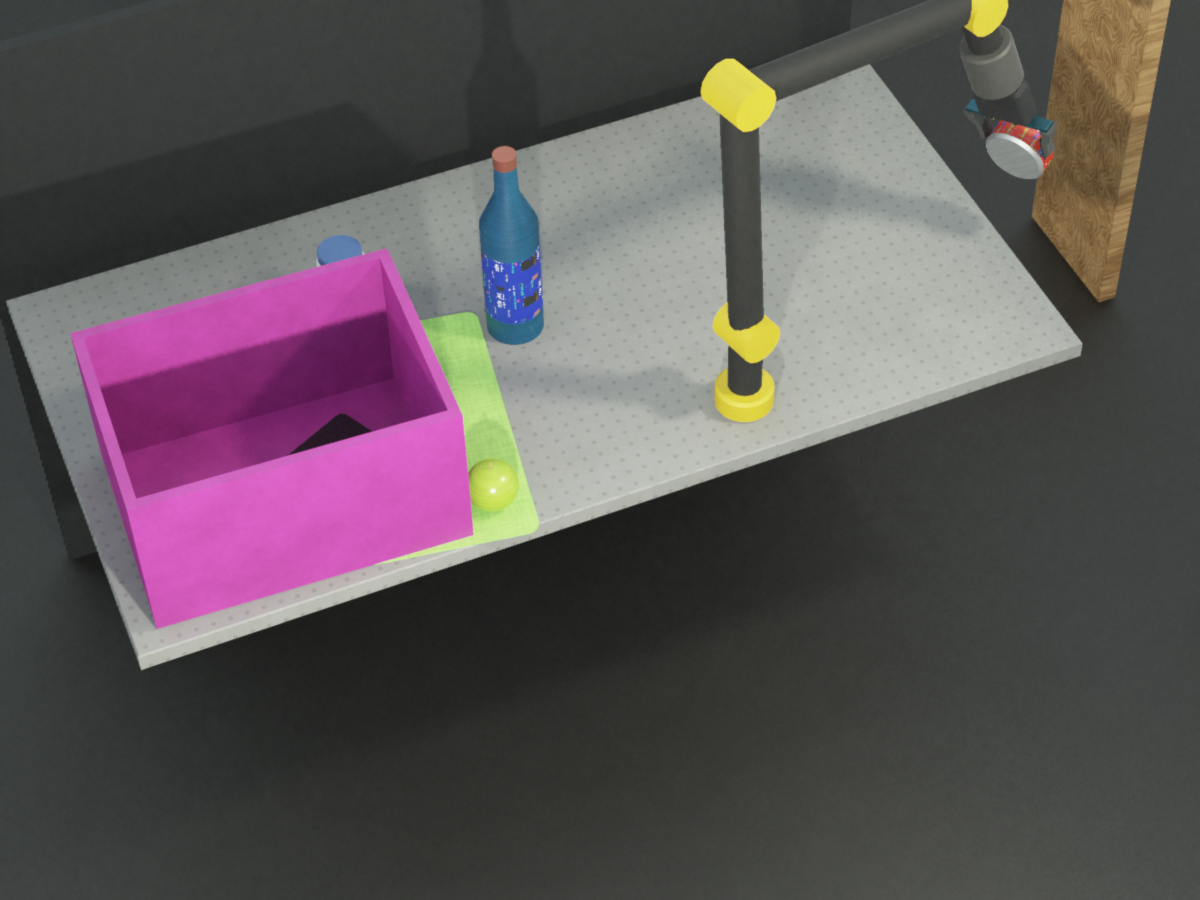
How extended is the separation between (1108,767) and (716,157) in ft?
3.378

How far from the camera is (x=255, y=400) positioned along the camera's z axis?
3.215m

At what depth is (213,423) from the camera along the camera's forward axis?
3218 mm

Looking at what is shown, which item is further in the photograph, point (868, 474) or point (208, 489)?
point (868, 474)

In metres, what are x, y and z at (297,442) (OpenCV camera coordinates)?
(-0.385, -0.010, 3.206)

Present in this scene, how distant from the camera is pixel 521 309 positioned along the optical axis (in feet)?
10.735

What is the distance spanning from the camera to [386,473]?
116.65 inches

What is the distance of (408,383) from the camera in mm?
3174

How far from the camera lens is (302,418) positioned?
323.3 cm

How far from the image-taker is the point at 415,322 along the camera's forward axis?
3.039 meters

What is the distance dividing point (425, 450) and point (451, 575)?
90.6cm

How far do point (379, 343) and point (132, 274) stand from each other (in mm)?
419

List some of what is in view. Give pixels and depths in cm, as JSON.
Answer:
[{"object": "bottle", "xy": [511, 257], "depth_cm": 319.9}]

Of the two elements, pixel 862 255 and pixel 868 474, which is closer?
pixel 862 255

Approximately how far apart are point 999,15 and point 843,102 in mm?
568

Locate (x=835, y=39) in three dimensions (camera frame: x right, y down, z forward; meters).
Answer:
(0.273, -0.475, 2.921)

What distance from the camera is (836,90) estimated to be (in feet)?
11.949

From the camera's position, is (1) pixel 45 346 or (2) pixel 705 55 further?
(2) pixel 705 55
